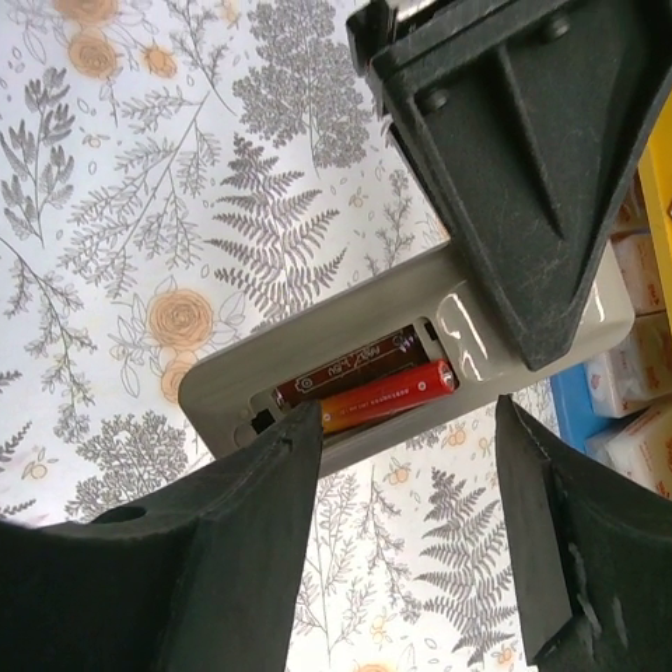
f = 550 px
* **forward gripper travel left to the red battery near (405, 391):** 5 mm.
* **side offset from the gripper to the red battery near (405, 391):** 1 mm left.
